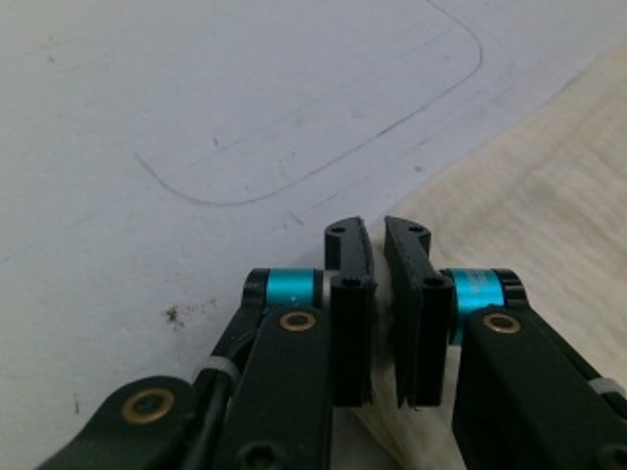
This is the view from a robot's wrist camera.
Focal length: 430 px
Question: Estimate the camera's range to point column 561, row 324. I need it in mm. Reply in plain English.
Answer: The camera sees point column 561, row 324 at a depth of 112 millimeters.

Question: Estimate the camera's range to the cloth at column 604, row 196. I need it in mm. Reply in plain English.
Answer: The camera sees the cloth at column 604, row 196 at a depth of 137 millimeters.

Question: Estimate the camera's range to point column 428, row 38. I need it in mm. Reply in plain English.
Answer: The camera sees point column 428, row 38 at a depth of 177 millimeters.

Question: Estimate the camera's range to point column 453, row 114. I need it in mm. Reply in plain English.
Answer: The camera sees point column 453, row 114 at a depth of 154 millimeters.

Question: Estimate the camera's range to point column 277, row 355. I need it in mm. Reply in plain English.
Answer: The camera sees point column 277, row 355 at a depth of 62 millimeters.

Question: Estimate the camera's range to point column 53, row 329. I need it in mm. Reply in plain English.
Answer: The camera sees point column 53, row 329 at a depth of 105 millimeters.

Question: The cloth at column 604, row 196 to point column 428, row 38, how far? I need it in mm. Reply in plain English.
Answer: Taking depth into account, the cloth at column 604, row 196 and point column 428, row 38 are 95 millimeters apart.

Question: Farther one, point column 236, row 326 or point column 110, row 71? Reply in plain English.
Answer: Depth comparison of point column 236, row 326 and point column 110, row 71: the farther is point column 110, row 71.

